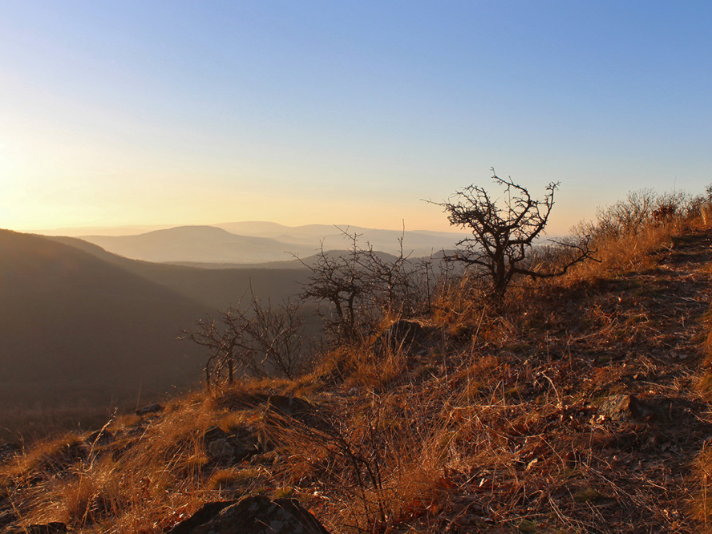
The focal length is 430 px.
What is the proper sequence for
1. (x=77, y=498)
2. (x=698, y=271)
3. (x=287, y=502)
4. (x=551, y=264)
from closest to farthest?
(x=287, y=502)
(x=77, y=498)
(x=698, y=271)
(x=551, y=264)

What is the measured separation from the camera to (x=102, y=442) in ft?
22.8

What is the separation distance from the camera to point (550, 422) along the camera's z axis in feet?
9.97

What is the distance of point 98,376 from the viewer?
41.4m

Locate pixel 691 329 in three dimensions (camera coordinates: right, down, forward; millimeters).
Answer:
(3021, 561, 3825)

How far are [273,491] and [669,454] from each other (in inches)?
103

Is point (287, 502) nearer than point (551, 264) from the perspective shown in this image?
Yes

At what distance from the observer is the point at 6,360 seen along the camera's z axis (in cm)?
4147

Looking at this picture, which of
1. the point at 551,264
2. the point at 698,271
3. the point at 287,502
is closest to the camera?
the point at 287,502

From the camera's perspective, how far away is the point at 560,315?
16.4ft

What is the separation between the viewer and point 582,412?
3.04 m

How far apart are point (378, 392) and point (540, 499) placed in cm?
270

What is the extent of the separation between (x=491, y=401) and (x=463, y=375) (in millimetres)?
911

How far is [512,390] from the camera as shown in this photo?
3.68 m

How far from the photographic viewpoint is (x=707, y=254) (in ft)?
18.6

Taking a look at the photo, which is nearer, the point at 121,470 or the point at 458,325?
the point at 121,470

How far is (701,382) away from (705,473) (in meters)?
1.11

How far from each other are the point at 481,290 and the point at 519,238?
2.90 feet

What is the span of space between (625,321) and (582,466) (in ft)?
7.99

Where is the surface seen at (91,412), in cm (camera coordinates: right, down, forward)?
(-1474, 812, 2457)

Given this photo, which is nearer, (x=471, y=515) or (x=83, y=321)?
(x=471, y=515)

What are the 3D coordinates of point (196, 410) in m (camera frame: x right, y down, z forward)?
(-2.35, 2.13, 6.49)

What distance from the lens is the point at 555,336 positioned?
457 centimetres
